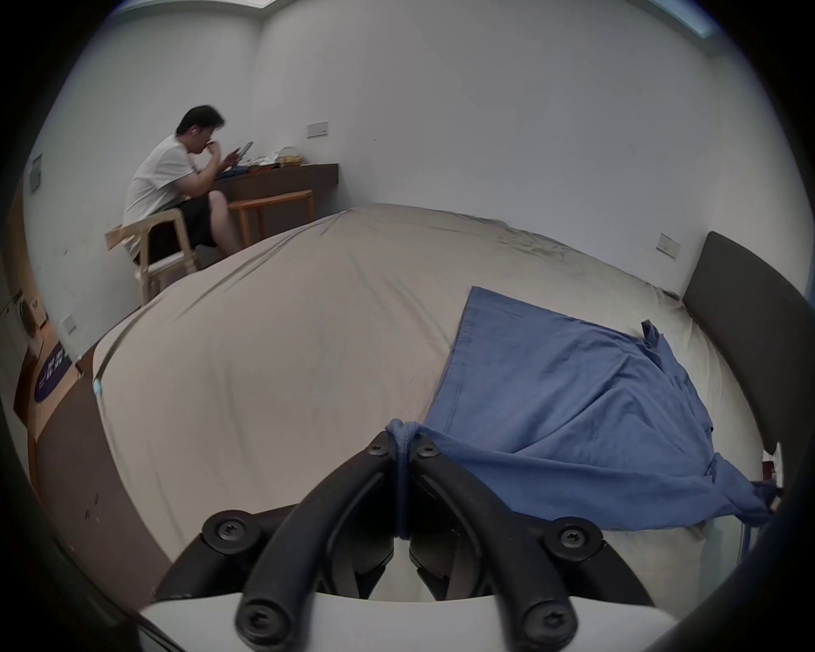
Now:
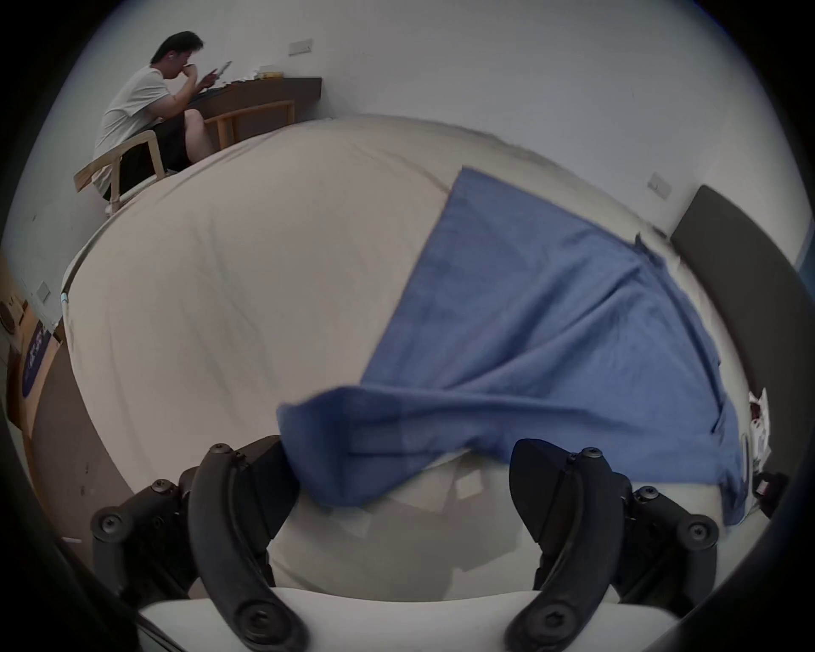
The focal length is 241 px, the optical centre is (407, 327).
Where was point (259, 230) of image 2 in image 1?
[271, 404]
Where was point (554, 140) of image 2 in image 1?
[561, 219]
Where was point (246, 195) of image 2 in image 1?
[259, 345]
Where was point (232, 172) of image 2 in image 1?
[248, 300]
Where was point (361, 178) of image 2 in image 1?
[359, 334]
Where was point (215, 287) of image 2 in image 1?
[242, 460]
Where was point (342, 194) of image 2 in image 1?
[340, 361]
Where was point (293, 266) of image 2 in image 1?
[299, 454]
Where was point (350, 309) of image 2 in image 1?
hidden
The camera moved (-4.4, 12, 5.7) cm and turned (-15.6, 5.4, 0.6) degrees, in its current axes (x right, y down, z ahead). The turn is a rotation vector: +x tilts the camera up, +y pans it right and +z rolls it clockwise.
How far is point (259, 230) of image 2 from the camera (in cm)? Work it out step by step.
Same point in image 1: (271, 404)
Lens distortion: too large to triangulate
Depth by eye ≈ 19.5 cm
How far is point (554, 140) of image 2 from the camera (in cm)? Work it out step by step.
Same point in image 1: (561, 219)
Lens distortion: too large to triangulate
Depth by eye ≈ 82.6 cm
